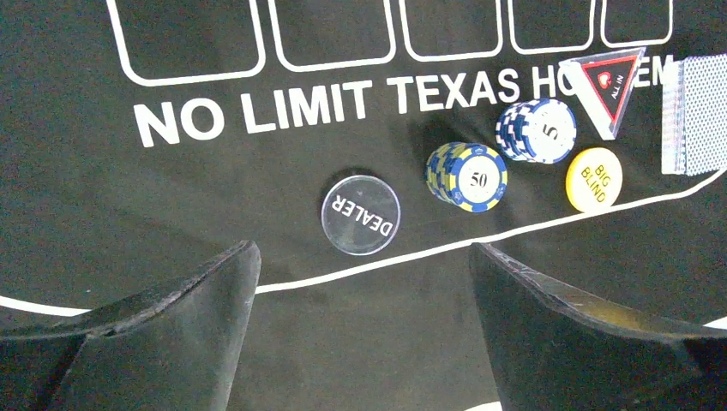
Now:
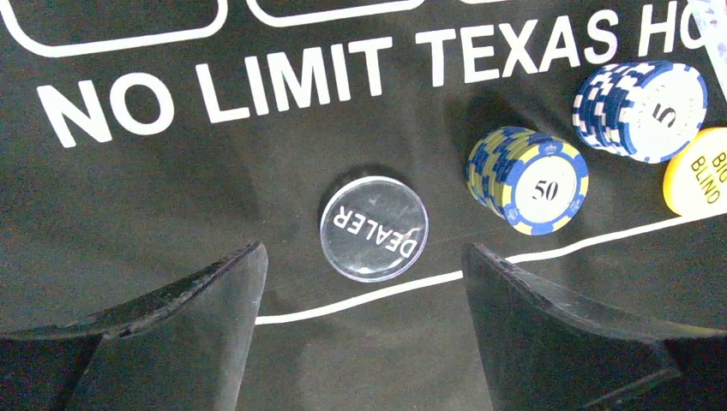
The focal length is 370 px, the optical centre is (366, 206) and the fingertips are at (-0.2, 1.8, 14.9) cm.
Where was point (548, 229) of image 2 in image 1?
[484, 207]
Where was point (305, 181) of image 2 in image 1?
[311, 177]
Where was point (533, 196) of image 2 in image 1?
[471, 183]
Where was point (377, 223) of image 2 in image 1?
[363, 208]
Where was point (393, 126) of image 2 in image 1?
[373, 139]
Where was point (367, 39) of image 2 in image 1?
[355, 81]
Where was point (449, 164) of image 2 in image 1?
[413, 168]
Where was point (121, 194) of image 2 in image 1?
[182, 181]
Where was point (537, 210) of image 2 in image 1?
[474, 193]
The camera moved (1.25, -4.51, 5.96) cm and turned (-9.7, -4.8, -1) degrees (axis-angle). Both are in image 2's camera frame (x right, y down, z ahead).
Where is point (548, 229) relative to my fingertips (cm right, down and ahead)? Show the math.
Same point in image 1: (484, 207)
Lens distortion: small
Without the rotation = (484, 207) rotated by (9.7, 4.8, 1) degrees = (522, 145)
Shift in y = 145 - 229 = -84 px
Pixels from centre = 145 - 206 = -61 px
Depth = (focal length * move down - pixels from centre * move ahead) / shift = (370 * (-4.51) - (-61) * 5.96) / (-84) = (-1668.7 - (-363.56)) / (-84) = -1305.14 / (-84) = 15.5 cm
Right of the camera = (x - centre x) * depth / focal length = (548 - 366) * 15.5 / 370 = 7.6 cm
Down from the camera = (y - centre y) * depth / focal length = (229 - 206) * 15.5 / 370 = 1.0 cm
From the fingertips = (right, down, depth) - fingertips = (7.6, 1.0, 15.5) - (-0.2, 1.8, 14.9) = (7.8, -0.8, 0.6) cm
Between the fingers? no
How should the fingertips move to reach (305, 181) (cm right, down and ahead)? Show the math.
Same point in image 1: (311, 177)
Lens distortion: small
Without the rotation = (311, 177) rotated by (9.7, 4.8, 1) degrees = (342, 112)
Shift in y = 112 - 181 = -69 px
Pixels from centre = 112 - 206 = -94 px
Depth = (focal length * move down - pixels from centre * move ahead) / shift = (370 * (-4.51) - (-94) * 5.96) / (-69) = (-1668.7 - (-560.24)) / (-69) = -1108.46 / (-69) = 16.1 cm
Right of the camera = (x - centre x) * depth / focal length = (305 - 366) * 16.1 / 370 = -2.7 cm
Down from the camera = (y - centre y) * depth / focal length = (181 - 206) * 16.1 / 370 = -1.1 cm
From the fingertips = (right, down, depth) - fingertips = (-2.7, -1.1, 16.1) - (-0.2, 1.8, 14.9) = (-2.5, -2.9, 1.2) cm
Between the fingers? no
